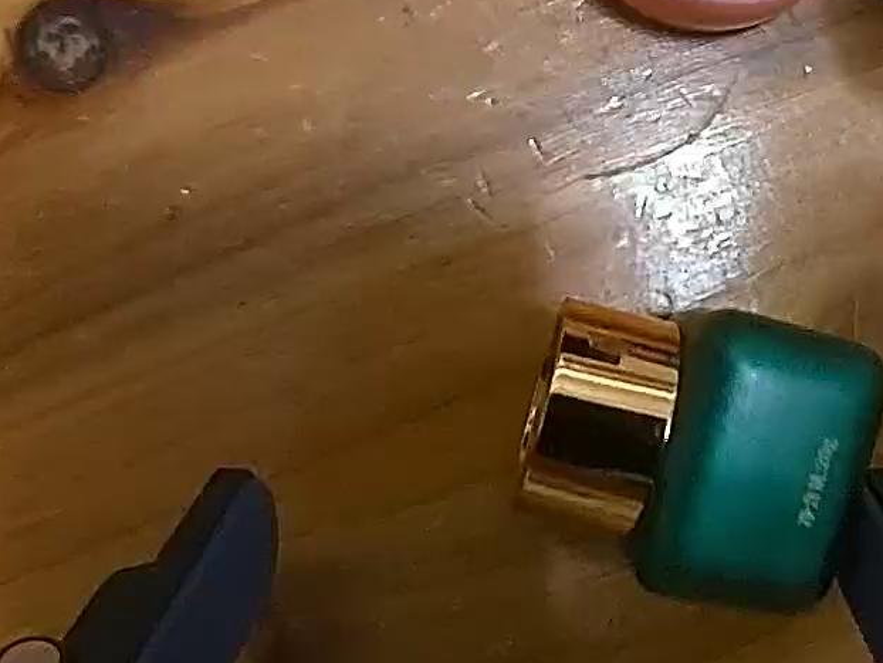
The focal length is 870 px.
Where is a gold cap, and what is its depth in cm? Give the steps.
Pixel: (602, 406)
Opposite edges: (571, 515), (629, 313)
Apparent span = √((629 − 571)² + (515 − 313)²) = 210 px
Real span ≈ 2.6 cm
Depth = focal length × real span ÷ apparent span = 870 × 2.6 ÷ 210 = 10.8 cm
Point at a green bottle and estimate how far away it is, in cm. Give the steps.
Pixel: (713, 439)
Opposite edges: (657, 592), (733, 311)
Apparent span = √((733 − 657)² + (592 − 311)²) = 291 px
Real span ≈ 3.5 cm
Depth = focal length × real span ÷ apparent span = 870 × 3.5 ÷ 291 = 10.5 cm
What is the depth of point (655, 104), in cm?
13.6
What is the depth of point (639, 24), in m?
0.14
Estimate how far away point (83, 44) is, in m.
0.13
